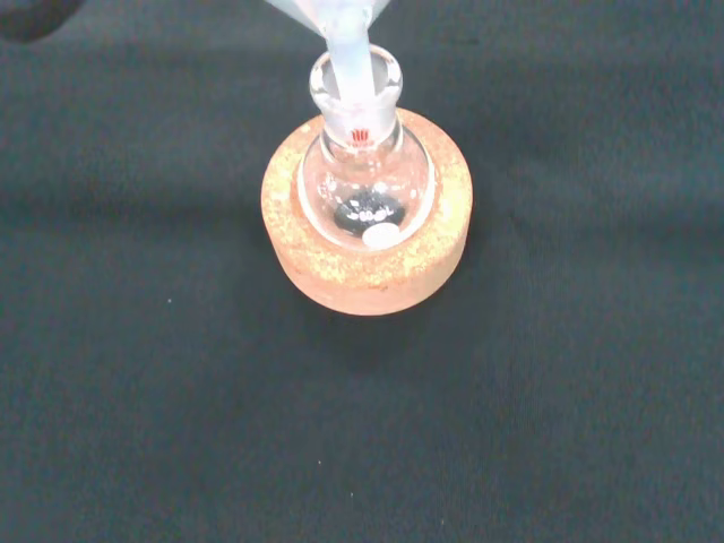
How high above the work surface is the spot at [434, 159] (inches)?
1.2in
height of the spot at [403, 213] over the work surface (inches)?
1.4in
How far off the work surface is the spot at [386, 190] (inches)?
1.7in
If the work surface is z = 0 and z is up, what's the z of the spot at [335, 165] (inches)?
2.1in
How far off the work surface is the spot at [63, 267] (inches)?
0.0in
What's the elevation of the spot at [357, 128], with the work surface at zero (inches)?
3.0in
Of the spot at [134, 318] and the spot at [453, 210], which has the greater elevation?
the spot at [453, 210]
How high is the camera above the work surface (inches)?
9.9in
